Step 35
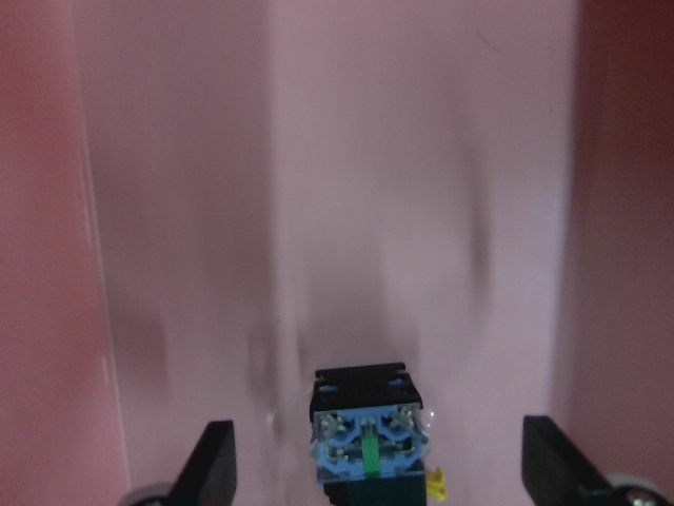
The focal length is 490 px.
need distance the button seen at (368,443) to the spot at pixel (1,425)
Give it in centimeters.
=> 9.7 cm
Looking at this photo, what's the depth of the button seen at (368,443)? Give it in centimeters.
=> 14.8 cm
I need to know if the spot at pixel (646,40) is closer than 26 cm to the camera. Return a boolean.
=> true
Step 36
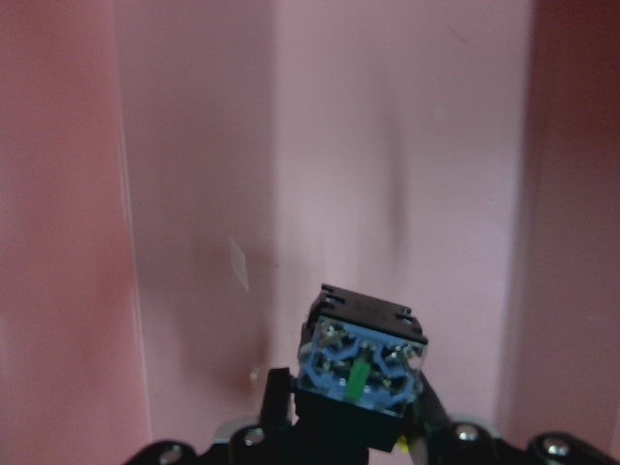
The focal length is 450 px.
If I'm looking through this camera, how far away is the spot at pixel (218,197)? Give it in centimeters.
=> 17.8 cm
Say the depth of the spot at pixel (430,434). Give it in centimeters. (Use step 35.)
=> 18.1 cm
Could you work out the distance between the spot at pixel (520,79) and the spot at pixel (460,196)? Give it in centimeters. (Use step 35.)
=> 4.1 cm
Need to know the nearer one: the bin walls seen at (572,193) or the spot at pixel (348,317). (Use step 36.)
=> the spot at pixel (348,317)
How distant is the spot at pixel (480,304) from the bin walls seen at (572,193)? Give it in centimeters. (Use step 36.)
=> 5.9 cm
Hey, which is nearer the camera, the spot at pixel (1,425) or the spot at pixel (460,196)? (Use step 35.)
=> the spot at pixel (1,425)
